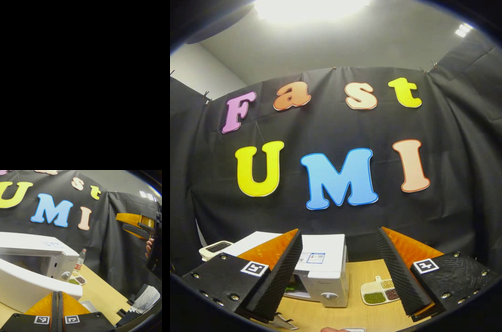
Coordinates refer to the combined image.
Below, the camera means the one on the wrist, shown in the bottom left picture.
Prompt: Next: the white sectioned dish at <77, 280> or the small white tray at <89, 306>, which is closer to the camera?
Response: The small white tray.

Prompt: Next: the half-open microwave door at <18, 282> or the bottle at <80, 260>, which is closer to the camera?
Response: The half-open microwave door.

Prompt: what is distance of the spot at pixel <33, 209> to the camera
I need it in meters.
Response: Approximately 0.530m.

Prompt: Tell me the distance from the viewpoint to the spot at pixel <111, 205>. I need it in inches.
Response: Approximately 41.7in.

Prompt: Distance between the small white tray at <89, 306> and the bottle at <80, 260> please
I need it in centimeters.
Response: Approximately 40.4cm.

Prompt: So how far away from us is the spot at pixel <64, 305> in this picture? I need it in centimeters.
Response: Approximately 9.1cm.

